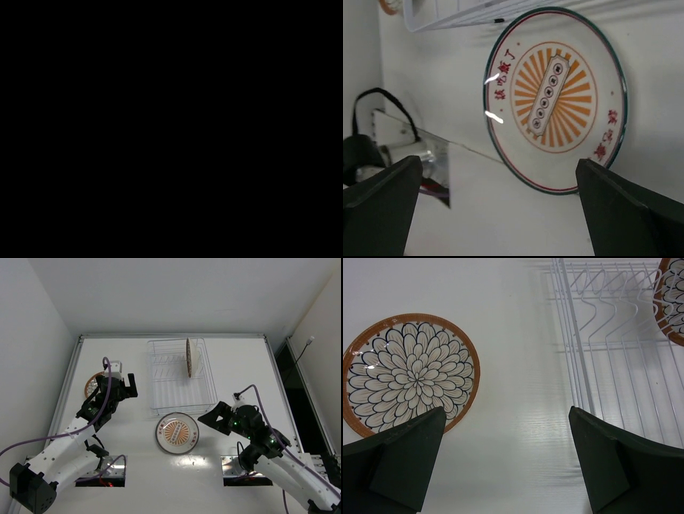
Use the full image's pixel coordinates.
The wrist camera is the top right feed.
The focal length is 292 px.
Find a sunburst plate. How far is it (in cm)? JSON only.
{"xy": [556, 99], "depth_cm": 31.8}
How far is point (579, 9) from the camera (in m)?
0.28
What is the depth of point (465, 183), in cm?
48.0
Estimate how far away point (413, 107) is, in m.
0.61
